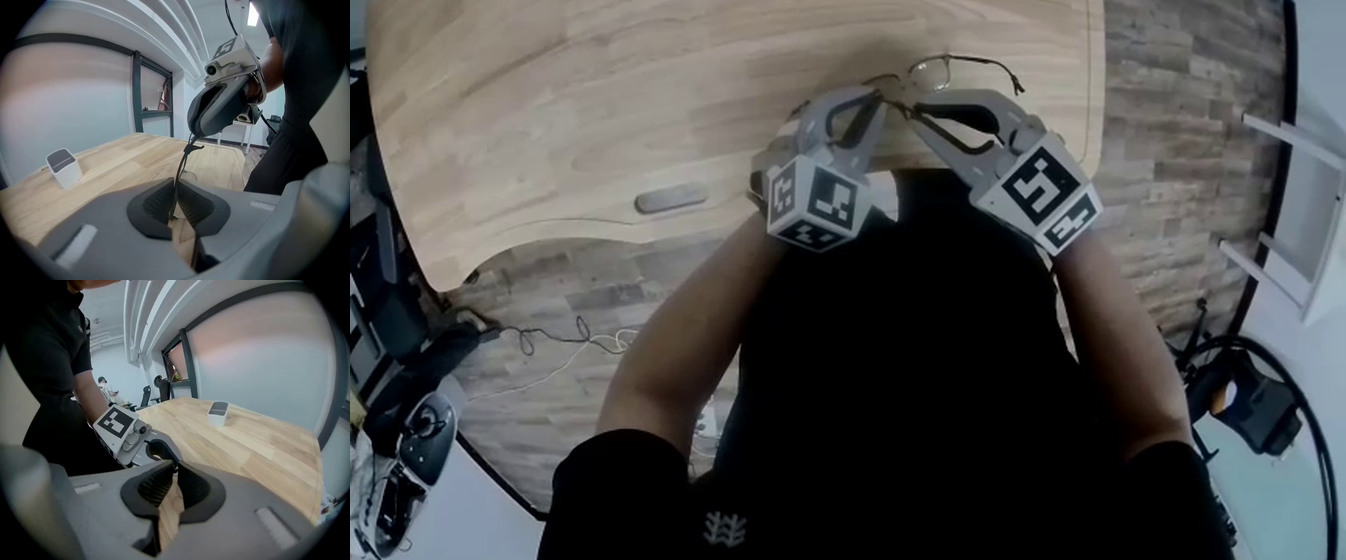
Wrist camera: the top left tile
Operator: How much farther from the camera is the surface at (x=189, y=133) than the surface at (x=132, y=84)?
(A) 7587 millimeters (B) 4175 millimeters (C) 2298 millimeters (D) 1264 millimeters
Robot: (D)
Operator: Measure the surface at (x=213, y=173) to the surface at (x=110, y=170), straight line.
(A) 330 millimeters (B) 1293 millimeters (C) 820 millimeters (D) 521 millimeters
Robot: (A)
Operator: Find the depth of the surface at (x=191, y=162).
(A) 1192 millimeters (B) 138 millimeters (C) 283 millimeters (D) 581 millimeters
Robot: (C)
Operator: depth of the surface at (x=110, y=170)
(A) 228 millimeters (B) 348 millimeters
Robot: (A)
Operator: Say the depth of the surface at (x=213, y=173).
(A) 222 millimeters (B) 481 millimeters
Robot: (A)
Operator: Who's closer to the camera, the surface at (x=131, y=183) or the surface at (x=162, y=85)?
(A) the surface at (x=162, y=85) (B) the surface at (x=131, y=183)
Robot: (B)
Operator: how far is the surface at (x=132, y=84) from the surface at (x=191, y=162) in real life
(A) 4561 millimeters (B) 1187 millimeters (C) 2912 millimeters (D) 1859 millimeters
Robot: (B)
